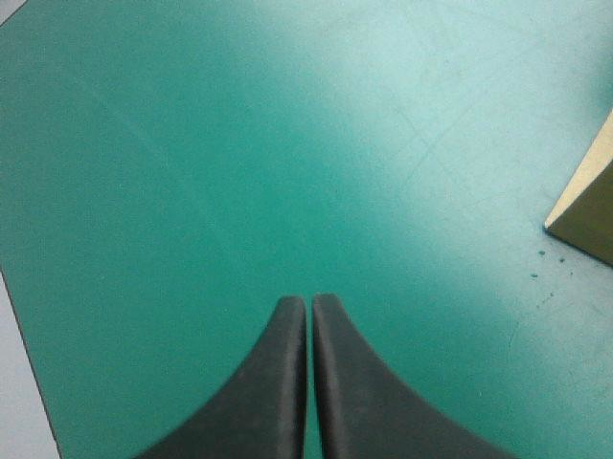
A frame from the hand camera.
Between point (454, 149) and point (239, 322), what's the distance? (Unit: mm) approx 183 mm
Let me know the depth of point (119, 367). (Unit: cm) About 35.6 cm from the camera.
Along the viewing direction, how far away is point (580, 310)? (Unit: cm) 25.9 cm.
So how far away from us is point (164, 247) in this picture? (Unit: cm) Approximately 36.2 cm.
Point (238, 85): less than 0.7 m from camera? yes
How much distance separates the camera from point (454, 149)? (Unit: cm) Maybe 29.8 cm.
